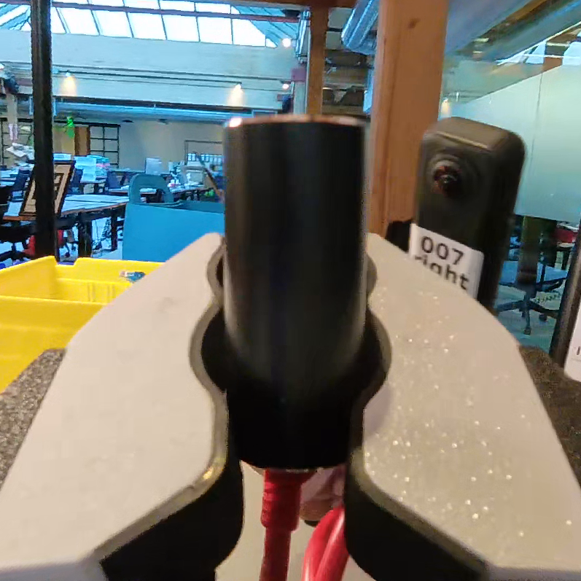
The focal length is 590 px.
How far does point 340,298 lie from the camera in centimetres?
8.5

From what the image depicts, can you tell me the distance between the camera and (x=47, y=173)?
157.8 cm

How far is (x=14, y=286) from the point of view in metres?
0.601

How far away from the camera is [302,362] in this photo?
0.086 meters

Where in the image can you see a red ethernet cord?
[274,552]

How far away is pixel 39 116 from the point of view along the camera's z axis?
154.1 cm

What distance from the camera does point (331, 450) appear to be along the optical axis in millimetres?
90

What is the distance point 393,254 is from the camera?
117 millimetres

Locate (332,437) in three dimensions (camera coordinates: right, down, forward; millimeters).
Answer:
(7, 22, 89)

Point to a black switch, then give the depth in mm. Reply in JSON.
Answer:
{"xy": [293, 271], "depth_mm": 83}

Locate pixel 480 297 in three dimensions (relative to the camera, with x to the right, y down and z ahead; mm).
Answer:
(89, 3, 275)

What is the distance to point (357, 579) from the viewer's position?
0.316 m

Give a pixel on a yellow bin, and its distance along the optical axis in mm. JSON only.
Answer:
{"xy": [17, 316], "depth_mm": 480}
